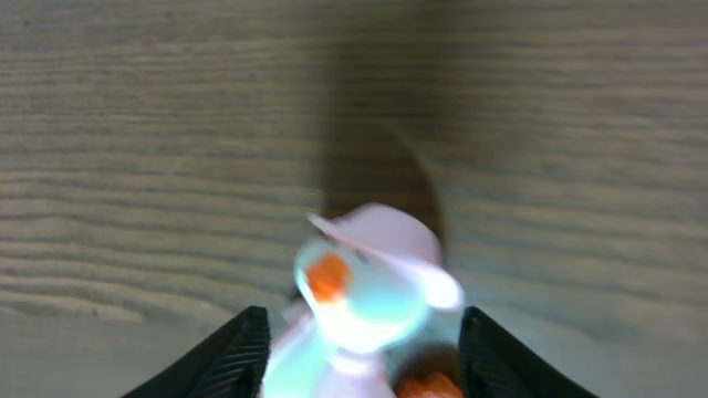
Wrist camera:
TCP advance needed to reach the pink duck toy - 4.4 centimeters
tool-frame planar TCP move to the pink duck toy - left: 1.5 centimeters, down: 5.8 centimeters
